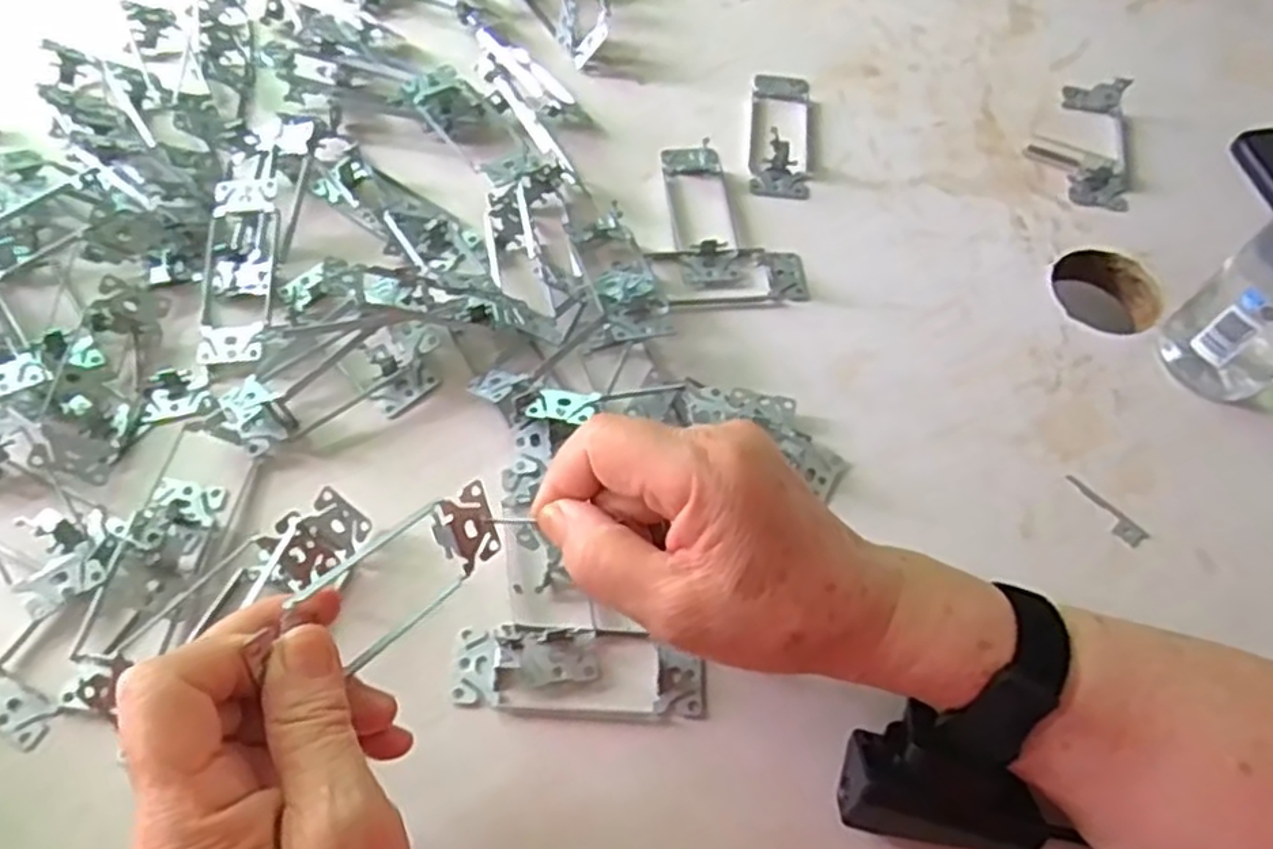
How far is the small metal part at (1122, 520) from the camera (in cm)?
41.8
